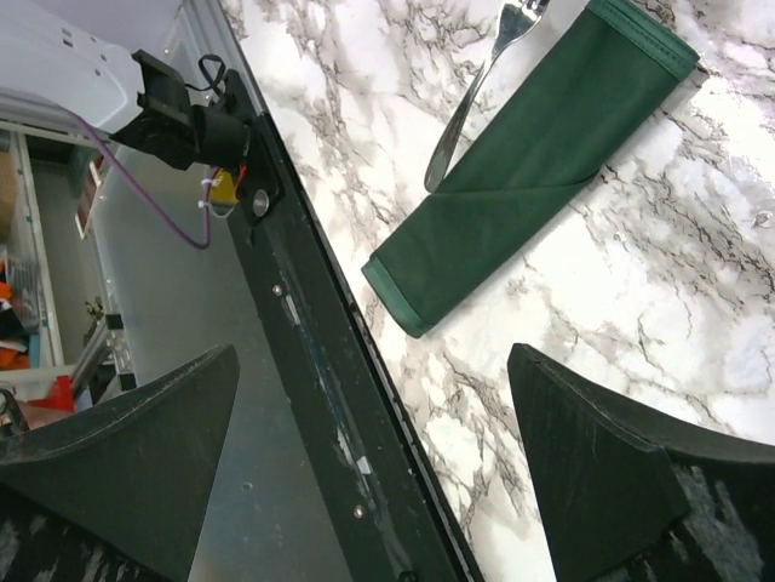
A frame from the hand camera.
Horizontal move in the image needed to bring the green hem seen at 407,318 to the napkin seen at 618,63: right.
The way the napkin seen at 618,63 must go, vertically in the frame, to land at the green hem is down.
